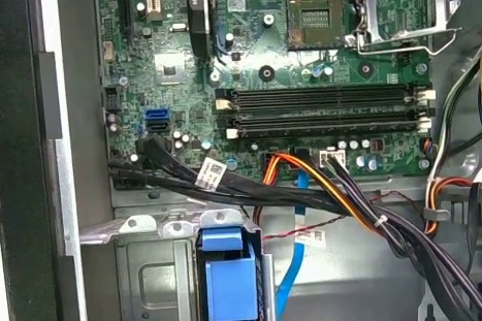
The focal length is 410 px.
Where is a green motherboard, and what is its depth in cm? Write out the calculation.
Location: (282, 22)
Edges: (102, 73), (428, 73)
Size in pixels = 428 - 102 = 326 px
True size ≈ 24.5 cm
Depth = focal length * true size / size in pixels = 410 * 24.5 / 326 = 30.8 cm
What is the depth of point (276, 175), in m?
0.275
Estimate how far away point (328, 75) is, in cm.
30.6
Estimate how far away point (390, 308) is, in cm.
34.2
